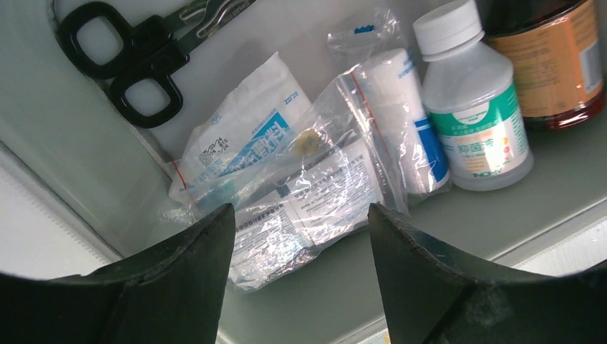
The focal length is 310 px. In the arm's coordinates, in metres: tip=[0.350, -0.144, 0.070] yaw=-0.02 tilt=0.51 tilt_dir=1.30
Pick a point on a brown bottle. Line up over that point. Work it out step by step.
Brown bottle: pixel (542, 31)
Where the gripper would land: (295, 187)
Offset right in the image ≈ 0.117 m
Offset up in the image ≈ 0.079 m
Image right, in the arm's axes = (cos(yaw), sin(yaw)) = (cos(-0.02), sin(-0.02)) = (1.000, -0.020)
Image up, in the arm's axes = (-sin(yaw), cos(yaw)) = (0.020, 1.000)
Move = offset right * image right + offset up * image up = 0.117 * (1.000, -0.020) + 0.079 * (0.020, 1.000) = (0.119, 0.077) m
Goal = tip + move = (0.350, -0.144) + (0.119, 0.077) = (0.469, -0.067) m
Length of the move = sqrt(0.119^2 + 0.077^2) = 0.142 m
Lined up to begin with (within 0.02 m)? 0.142 >= 0.02, so no
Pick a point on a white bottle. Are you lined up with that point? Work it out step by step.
White bottle: pixel (469, 94)
Where the gripper would land: (295, 187)
Offset right in the image ≈ 0.085 m
Offset up in the image ≈ 0.052 m
Image right, in the arm's axes = (cos(yaw), sin(yaw)) = (cos(-0.02), sin(-0.02)) = (1.000, -0.020)
Image up, in the arm's axes = (-sin(yaw), cos(yaw)) = (0.020, 1.000)
Move = offset right * image right + offset up * image up = 0.085 * (1.000, -0.020) + 0.052 * (0.020, 1.000) = (0.086, 0.050) m
Goal = tip + move = (0.350, -0.144) + (0.086, 0.050) = (0.436, -0.094) m
Length of the move = sqrt(0.086^2 + 0.050^2) = 0.099 m
Lined up (within 0.02 m)? 0.099 >= 0.02, so no
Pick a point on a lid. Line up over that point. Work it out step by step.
Lid: pixel (447, 26)
Where the gripper would land: (295, 187)
Offset right in the image ≈ 0.072 m
Offset up in the image ≈ 0.081 m
Image right, in the arm's axes = (cos(yaw), sin(yaw)) = (cos(-0.02), sin(-0.02)) = (1.000, -0.020)
Image up, in the arm's axes = (-sin(yaw), cos(yaw)) = (0.020, 1.000)
Move = offset right * image right + offset up * image up = 0.072 * (1.000, -0.020) + 0.081 * (0.020, 1.000) = (0.074, 0.080) m
Goal = tip + move = (0.350, -0.144) + (0.074, 0.080) = (0.424, -0.064) m
Length of the move = sqrt(0.074^2 + 0.080^2) = 0.109 m
Lined up to begin with (within 0.02 m)? 0.109 >= 0.02, so no
